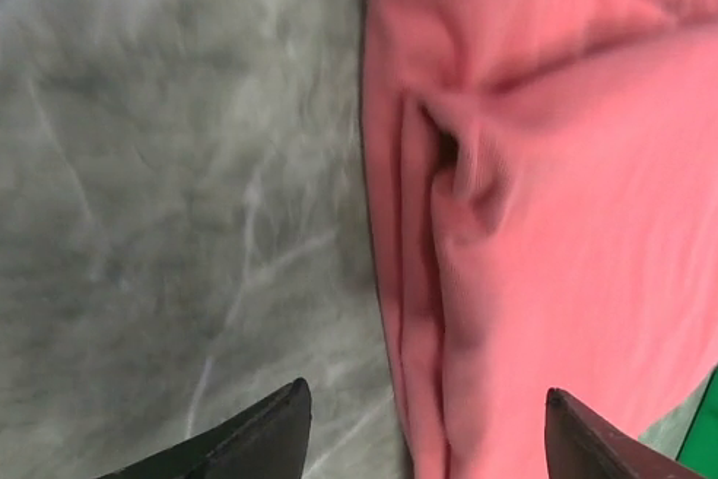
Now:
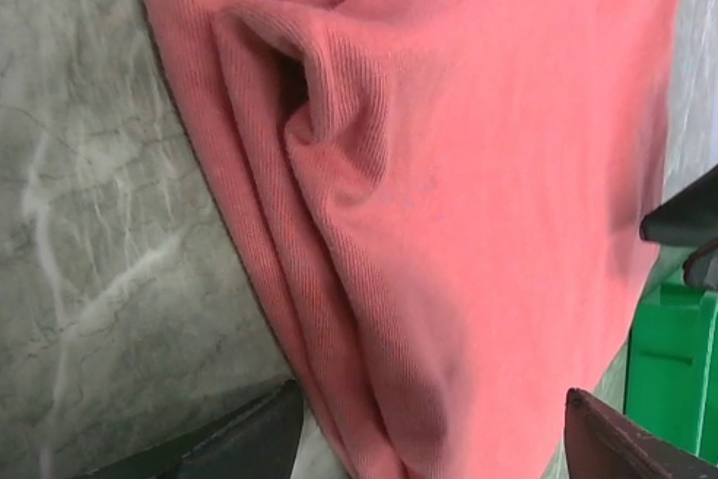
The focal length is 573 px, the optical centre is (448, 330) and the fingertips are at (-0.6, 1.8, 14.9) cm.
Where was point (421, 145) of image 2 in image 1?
[535, 204]
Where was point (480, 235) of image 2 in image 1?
[567, 281]
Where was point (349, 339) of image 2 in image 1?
[435, 338]
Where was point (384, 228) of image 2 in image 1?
[487, 264]
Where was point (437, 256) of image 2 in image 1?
[526, 292]
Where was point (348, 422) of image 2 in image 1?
[415, 399]
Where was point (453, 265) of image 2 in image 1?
[535, 301]
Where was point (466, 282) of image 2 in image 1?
[542, 316]
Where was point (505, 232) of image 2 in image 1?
[592, 282]
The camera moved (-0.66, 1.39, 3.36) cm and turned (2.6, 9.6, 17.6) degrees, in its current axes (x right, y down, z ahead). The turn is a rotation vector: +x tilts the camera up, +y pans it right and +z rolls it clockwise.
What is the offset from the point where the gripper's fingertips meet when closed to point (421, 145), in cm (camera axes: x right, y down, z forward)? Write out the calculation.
In image 1: (535, 204)
Lens distortion: small
With the camera's turn undone = (535, 204) rotated by (-2.6, -9.6, -17.6) degrees = (402, 226)
Parallax in y = 226 − 145 = 81 px
Pixels from centre = 226 − 330 = -104 px
Depth = (focal length × move down − pixels from centre × move ahead) ÷ parallax = (573 × 1.39 − (-104) × 3.36) ÷ 81 = (796.47 − (-349.44)) ÷ 81 = 1145.91 ÷ 81 = 14.1 cm
Right of the camera = (x − centre x) × depth ÷ focal length = (421 − 448) × 14.1 ÷ 573 = -0.7 cm
Down from the camera = (y − centre y) × depth ÷ focal length = (145 − 330) × 14.1 ÷ 573 = -4.6 cm
From the fingertips = (right, down, depth) − fingertips = (-0.7, -4.6, 14.1) − (-0.6, 1.8, 14.9) = (-0.1, -6.4, -0.8) cm
Is that point where the fingertips would close? no
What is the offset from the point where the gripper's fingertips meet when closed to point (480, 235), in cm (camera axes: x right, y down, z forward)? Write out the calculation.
In image 1: (567, 281)
Lens distortion: small
With the camera's turn undone = (567, 281) rotated by (-2.6, -9.6, -17.6) degrees = (455, 289)
Parallax in y = 289 − 235 = 54 px
Pixels from centre = 289 − 330 = -41 px
Depth = (focal length × move down − pixels from centre × move ahead) ÷ parallax = (573 × 1.39 − (-41) × 3.36) ÷ 54 = (796.47 − (-137.76)) ÷ 54 = 934.23 ÷ 54 = 17.3 cm
Right of the camera = (x − centre x) × depth ÷ focal length = (480 − 448) × 17.3 ÷ 573 = 1.0 cm
Down from the camera = (y − centre y) × depth ÷ focal length = (235 − 330) × 17.3 ÷ 573 = -2.9 cm
From the fingertips = (right, down, depth) − fingertips = (1.0, -2.9, 17.3) − (-0.6, 1.8, 14.9) = (1.6, -4.7, 2.4) cm
Is that point where the fingertips would close? no
